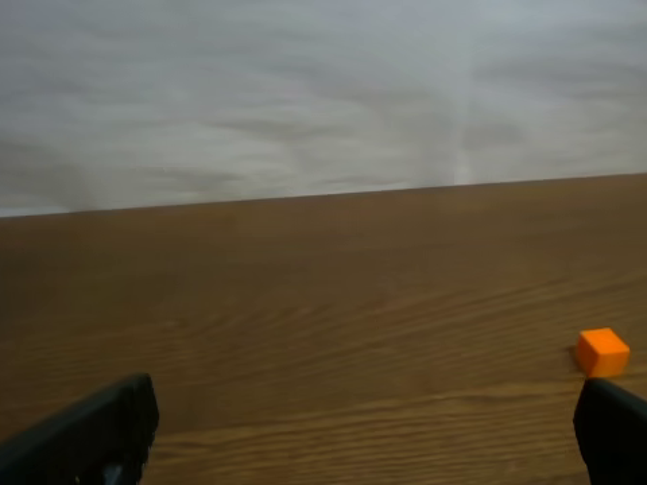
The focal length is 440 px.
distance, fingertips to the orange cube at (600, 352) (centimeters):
29.0
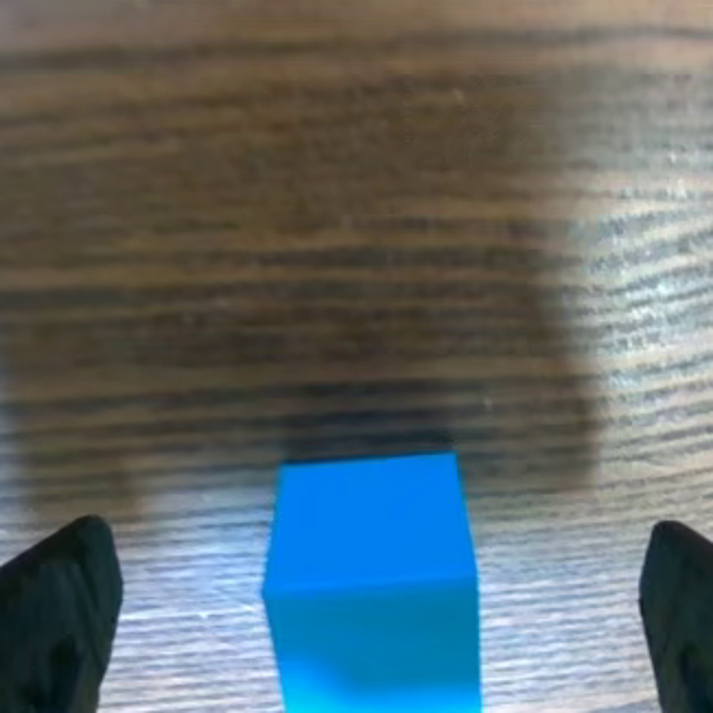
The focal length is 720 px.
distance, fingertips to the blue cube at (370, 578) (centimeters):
1.5
